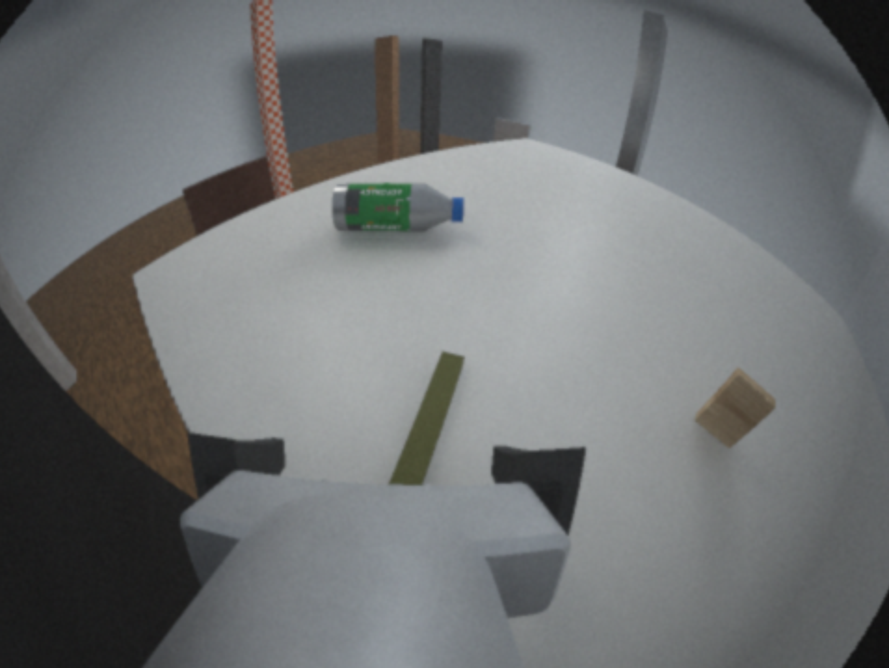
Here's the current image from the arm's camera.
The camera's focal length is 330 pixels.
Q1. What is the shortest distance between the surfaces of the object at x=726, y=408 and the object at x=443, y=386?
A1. 20 cm

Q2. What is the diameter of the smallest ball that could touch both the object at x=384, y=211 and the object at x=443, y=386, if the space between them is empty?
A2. 18 cm

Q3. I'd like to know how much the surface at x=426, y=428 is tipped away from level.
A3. 1°

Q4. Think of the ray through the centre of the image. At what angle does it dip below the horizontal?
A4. 44°

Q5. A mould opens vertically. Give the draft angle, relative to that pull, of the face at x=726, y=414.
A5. 0°

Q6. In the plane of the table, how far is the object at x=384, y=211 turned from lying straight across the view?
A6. 1°

